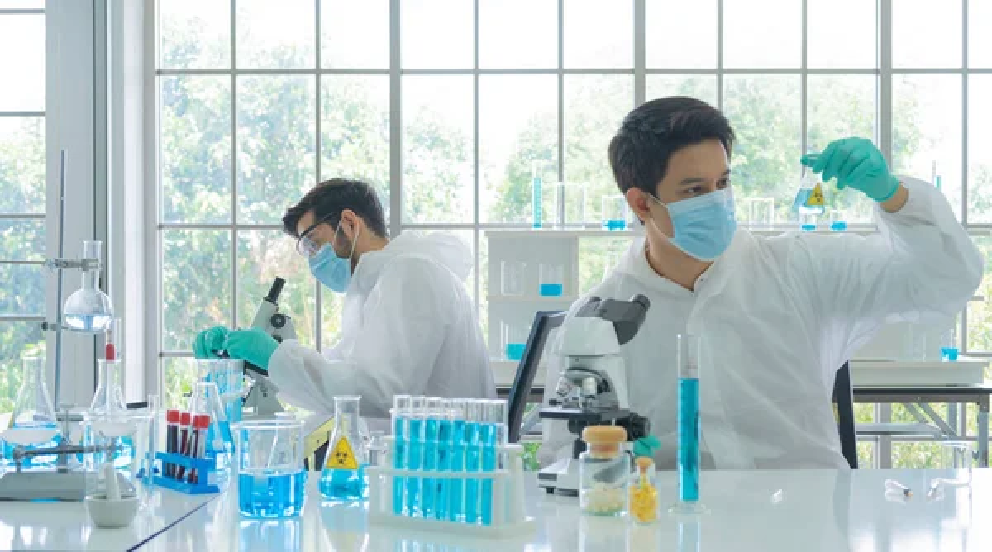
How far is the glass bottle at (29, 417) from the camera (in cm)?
218.8
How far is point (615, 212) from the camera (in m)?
5.320
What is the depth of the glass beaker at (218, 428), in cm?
217.8
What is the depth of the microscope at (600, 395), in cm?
185.9
